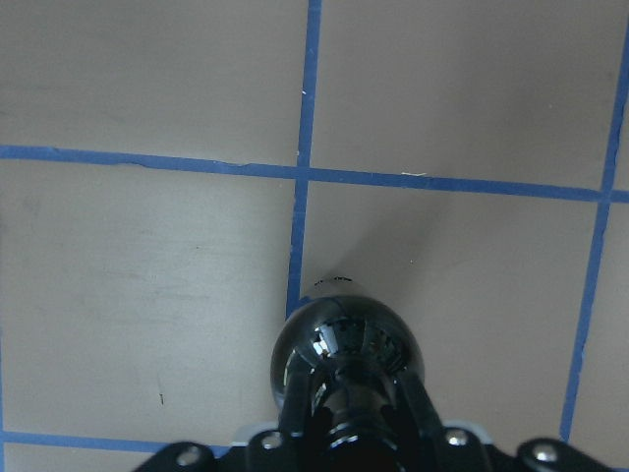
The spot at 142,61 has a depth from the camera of 0.34 meters.
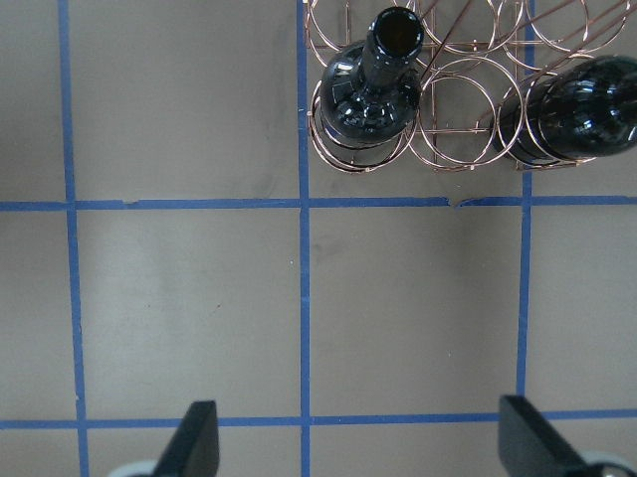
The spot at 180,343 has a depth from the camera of 0.50 meters.
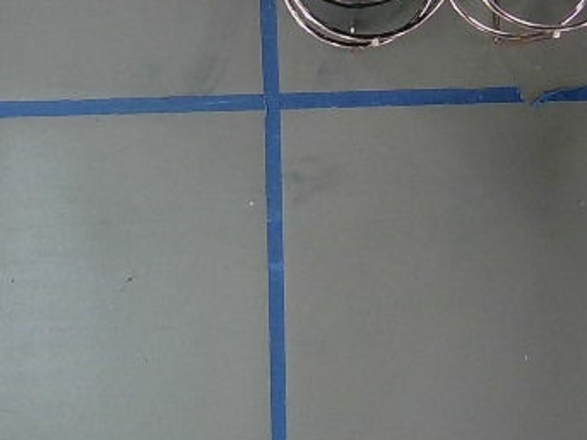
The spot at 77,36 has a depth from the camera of 0.48 meters.
